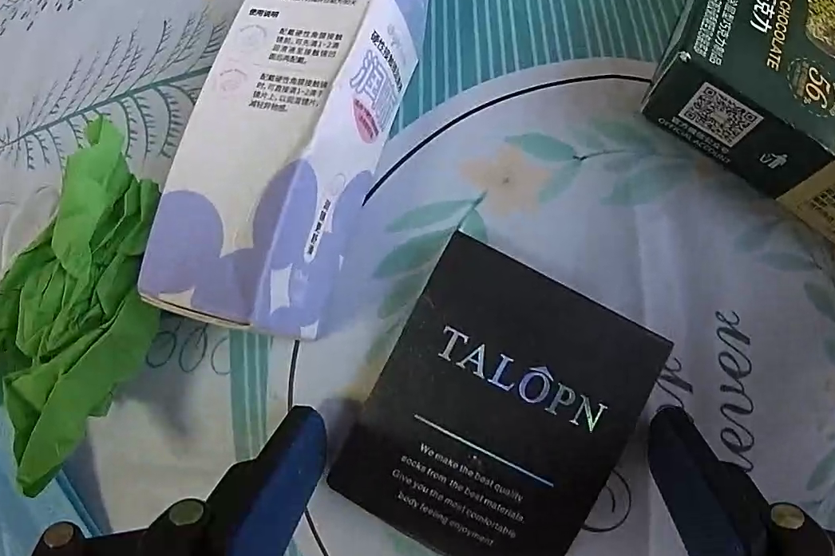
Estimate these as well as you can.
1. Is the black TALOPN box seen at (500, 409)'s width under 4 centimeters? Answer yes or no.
no
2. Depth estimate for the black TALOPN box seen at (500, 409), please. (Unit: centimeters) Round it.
11 centimeters
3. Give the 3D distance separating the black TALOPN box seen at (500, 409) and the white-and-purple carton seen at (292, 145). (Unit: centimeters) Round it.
7 centimeters
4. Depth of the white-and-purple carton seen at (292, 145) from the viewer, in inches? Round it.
4 inches
